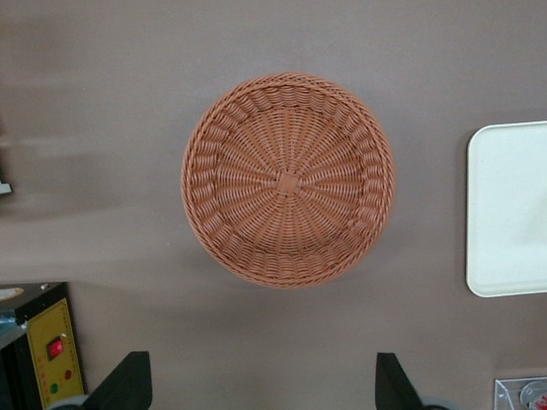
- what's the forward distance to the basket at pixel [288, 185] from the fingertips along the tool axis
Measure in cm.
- I'd say 41.9 centimetres.
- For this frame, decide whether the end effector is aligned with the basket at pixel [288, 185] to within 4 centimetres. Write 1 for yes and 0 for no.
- 0
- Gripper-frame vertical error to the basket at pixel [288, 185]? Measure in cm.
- Shift 5.8 centimetres up.
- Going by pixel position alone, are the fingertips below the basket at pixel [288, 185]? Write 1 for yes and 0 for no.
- 1.
